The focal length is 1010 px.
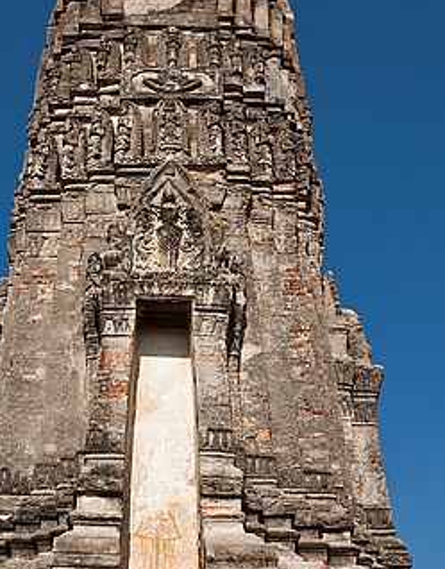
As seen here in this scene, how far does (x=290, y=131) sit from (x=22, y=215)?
528cm

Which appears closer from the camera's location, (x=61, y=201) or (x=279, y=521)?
(x=279, y=521)

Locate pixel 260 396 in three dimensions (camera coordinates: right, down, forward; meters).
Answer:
(0.55, 1.64, 14.74)

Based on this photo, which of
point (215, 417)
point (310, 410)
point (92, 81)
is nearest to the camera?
point (215, 417)

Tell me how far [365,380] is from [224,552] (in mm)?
10684

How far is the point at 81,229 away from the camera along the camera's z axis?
1663 centimetres

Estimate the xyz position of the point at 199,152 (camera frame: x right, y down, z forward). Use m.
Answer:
(-0.39, -2.19, 17.01)

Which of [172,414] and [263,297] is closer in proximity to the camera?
[172,414]

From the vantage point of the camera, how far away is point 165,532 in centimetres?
1211

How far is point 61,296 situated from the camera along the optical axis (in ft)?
52.4

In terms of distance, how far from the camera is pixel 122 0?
19667 mm

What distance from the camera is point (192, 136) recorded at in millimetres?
17172

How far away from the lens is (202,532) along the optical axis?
11.2 meters

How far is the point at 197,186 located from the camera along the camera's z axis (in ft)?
51.2

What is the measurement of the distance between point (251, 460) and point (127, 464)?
2.37m

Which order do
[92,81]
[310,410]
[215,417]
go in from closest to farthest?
[215,417] → [310,410] → [92,81]

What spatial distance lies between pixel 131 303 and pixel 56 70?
27.2 ft

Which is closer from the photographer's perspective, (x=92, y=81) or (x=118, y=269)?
(x=118, y=269)

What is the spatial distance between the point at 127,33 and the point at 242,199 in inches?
155

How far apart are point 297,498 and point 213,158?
235 inches

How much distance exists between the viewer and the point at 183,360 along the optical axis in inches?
538

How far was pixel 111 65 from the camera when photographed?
1863 cm

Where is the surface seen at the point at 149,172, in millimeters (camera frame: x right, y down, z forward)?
(-1176, -1787, 16340)
